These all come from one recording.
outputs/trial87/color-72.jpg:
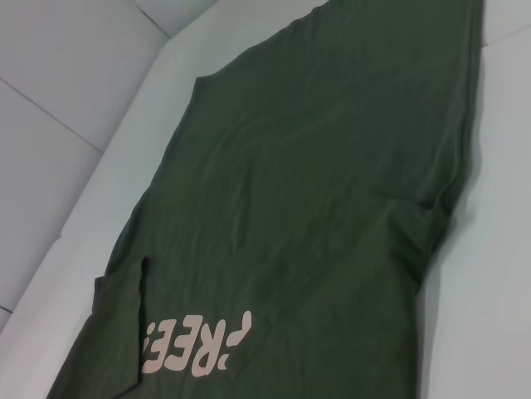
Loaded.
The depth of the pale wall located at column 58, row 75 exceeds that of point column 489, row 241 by 31.1 in.
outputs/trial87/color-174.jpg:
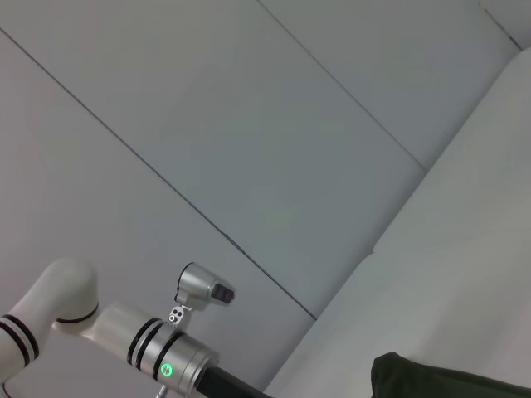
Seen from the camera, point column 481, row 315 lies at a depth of 20.7 in.
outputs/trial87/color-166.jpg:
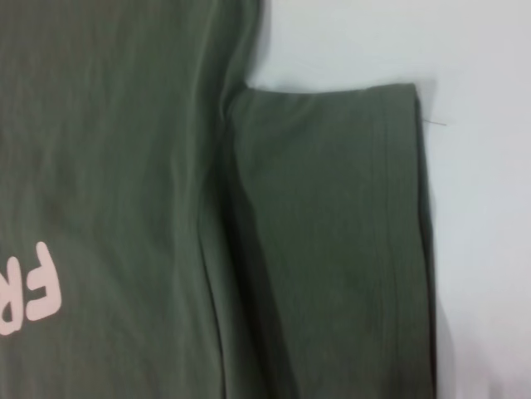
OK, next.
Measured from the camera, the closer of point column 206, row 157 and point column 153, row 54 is point column 206, row 157.
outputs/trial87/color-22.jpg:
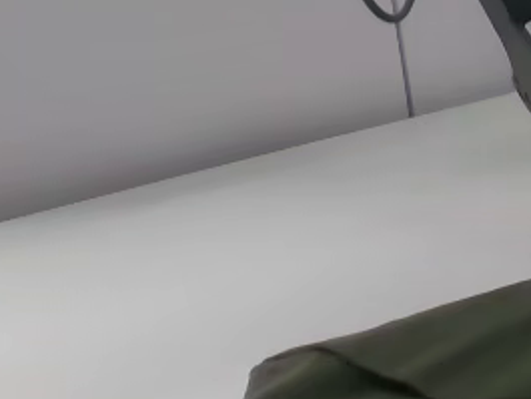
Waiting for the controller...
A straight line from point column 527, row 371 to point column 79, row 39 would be 19.0 in long.
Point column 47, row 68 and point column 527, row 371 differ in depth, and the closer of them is point column 527, row 371.
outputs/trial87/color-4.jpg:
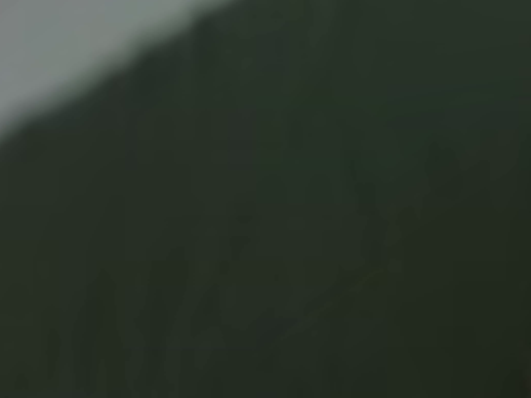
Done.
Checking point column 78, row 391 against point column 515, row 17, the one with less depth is point column 515, row 17.
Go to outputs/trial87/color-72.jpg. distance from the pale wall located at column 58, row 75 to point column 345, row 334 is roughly 38.7 in
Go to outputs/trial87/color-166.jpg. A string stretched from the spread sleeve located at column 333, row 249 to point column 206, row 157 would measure 3.1 in.
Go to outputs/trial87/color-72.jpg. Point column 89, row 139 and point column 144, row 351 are 28.4 in apart.
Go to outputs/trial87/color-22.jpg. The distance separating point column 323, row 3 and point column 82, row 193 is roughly 8.5 in.
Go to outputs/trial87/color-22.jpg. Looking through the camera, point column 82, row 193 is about 34.3 in away.
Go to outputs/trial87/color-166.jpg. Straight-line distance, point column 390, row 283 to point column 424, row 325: 0.8 in.
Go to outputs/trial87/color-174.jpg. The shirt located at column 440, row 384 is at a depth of 19.2 in.
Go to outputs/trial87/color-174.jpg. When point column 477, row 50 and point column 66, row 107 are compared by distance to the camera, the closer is point column 66, row 107.
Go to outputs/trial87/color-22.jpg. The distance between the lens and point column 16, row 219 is 32.7 in.
